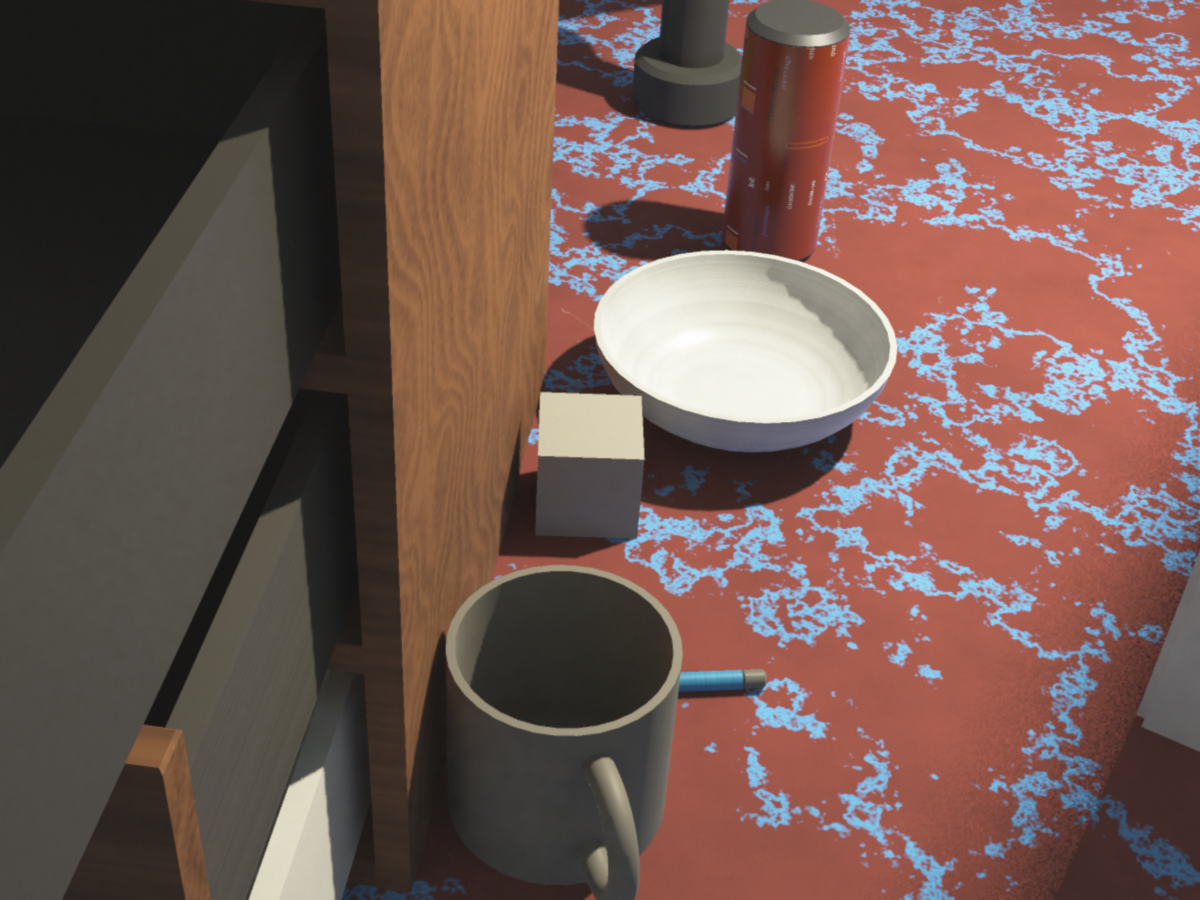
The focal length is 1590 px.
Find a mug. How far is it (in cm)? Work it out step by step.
Location: (561, 678)
Edges: (536, 882), (574, 566)
Size in the image = sqrt((574 - 536)^2 + (882 - 566)^2) = 318 px
Real size ≈ 10.9 cm
Distance = focal length * real size / size in the image = 1590 * 10.9 / 318 = 54.5 cm
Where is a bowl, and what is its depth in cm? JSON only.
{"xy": [744, 348], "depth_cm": 79.7}
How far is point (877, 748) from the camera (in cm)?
60.2
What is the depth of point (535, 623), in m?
0.571
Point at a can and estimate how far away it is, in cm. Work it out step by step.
Location: (784, 127)
Edges: (735, 120), (833, 135)
Size in the image = sqrt((833 - 735)^2 + (135 - 120)^2) = 99 px
Real size ≈ 5.1 cm
Distance = focal length * real size / size in the image = 1590 * 5.1 / 99 = 81.9 cm
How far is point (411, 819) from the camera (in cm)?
52.3
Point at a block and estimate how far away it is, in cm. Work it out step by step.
Location: (589, 465)
Edges: (588, 536), (593, 394)
Size in the image = sqrt((593 - 588)^2 + (536 - 394)^2) = 142 px
Real size ≈ 6.2 cm
Distance = focal length * real size / size in the image = 1590 * 6.2 / 142 = 69.4 cm
